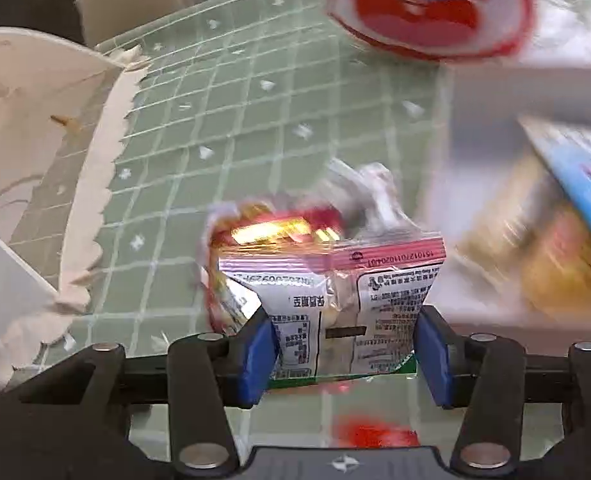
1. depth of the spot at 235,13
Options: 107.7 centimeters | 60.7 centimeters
60.7 centimeters
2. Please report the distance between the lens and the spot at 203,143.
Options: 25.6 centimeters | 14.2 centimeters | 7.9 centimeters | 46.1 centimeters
46.1 centimeters
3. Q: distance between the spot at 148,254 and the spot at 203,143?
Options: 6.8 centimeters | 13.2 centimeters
13.2 centimeters
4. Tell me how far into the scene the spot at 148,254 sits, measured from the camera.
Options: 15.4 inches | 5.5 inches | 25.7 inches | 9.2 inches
15.4 inches
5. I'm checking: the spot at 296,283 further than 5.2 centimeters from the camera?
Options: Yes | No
Yes
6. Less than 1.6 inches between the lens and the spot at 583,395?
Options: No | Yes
No
